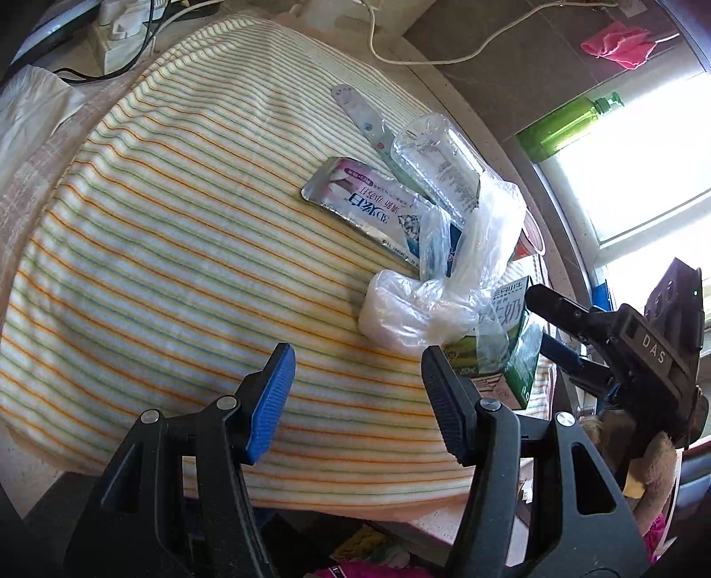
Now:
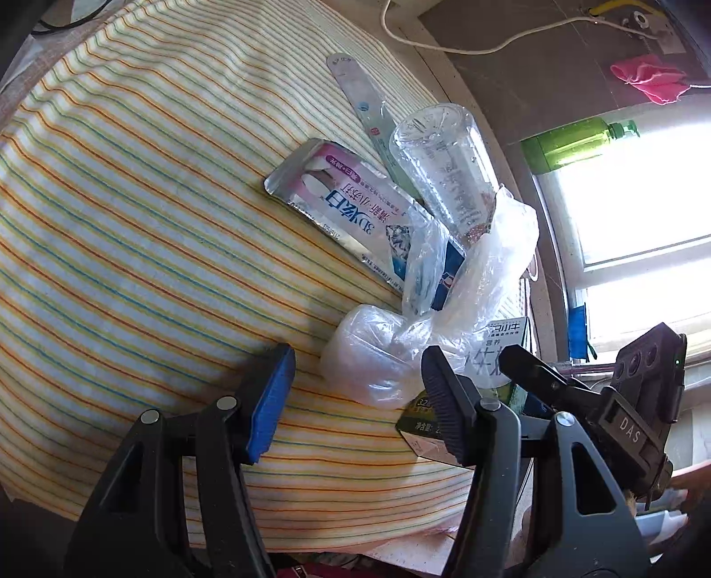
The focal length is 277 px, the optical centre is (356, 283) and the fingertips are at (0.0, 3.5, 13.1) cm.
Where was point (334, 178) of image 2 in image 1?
[353, 184]
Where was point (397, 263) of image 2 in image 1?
[411, 244]
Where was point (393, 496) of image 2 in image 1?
[432, 449]
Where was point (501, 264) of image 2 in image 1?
[493, 231]
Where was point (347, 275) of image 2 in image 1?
[373, 257]
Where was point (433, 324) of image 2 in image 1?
[445, 284]
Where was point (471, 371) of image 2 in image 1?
[485, 324]
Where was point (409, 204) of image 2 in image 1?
[414, 198]
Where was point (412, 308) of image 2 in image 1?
[428, 278]
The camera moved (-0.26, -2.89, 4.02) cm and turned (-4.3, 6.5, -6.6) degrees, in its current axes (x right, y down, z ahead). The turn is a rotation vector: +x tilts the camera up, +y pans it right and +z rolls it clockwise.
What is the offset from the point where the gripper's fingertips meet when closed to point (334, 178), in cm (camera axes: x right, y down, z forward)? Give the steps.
Match in image 1: (353, 184)
Lens distortion: too large to triangulate
Depth ≈ 14.6 cm
Right of the camera ≈ -1.2 cm
Down from the camera ≈ -5.8 cm
From the fingertips = (right, down, depth) - fingertips = (-1.2, -5.8, 14.6) - (0.0, 3.5, 13.1) = (-1.2, -9.3, 1.5) cm
Between the fingers? no
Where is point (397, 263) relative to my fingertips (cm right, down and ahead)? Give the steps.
Match in image 1: (411, 244)
Lens distortion: small
Corrected for the turn = (411, 244) rotated by (4.3, -6.5, 6.6) degrees = (385, 228)
Parallax in y = 228 - 263 = -35 px
Pixels from centre = 228 - 283 = -55 px
Depth = (focal length * move down - pixels from centre * move ahead) / parallax = (277 * (-2.89) - (-55) * 4.02) / (-35) = (-800.53 - (-221.1)) / (-35) = -579.43 / (-35) = 16.6 cm
Right of the camera = (x - centre x) * depth / focal length = (397 - 356) * 16.6 / 277 = 2.5 cm
Down from the camera = (y - centre y) * depth / focal length = (263 - 283) * 16.6 / 277 = -1.2 cm
From the fingertips = (right, down, depth) - fingertips = (2.5, -1.2, 16.6) - (0.0, 3.5, 13.1) = (2.5, -4.7, 3.5) cm
Between the fingers? no
